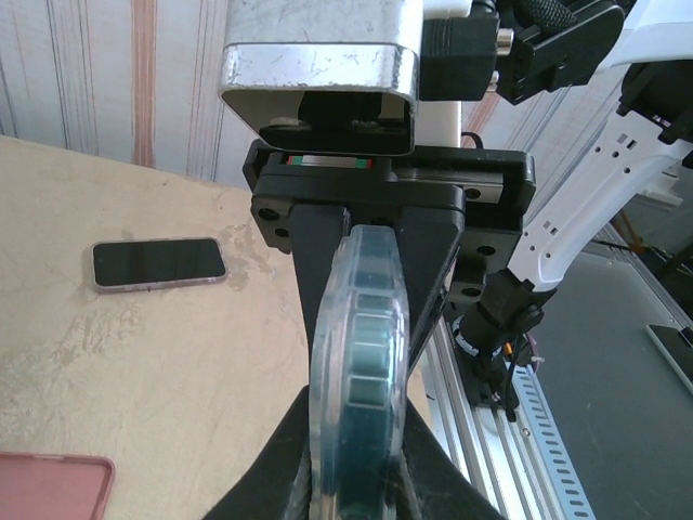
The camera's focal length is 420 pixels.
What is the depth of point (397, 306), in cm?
7.6
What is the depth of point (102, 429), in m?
0.37
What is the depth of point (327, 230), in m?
0.13
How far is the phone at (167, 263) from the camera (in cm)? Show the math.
Actual size ≈ 14.7 cm
Edge pixels: (94, 267), (223, 261)
Size in the image = sqrt((223 - 94)^2 + (267 - 261)^2) = 129 px
Depth = focal length * actual size / size in the image = 420 * 14.7 / 129 = 47.9 cm
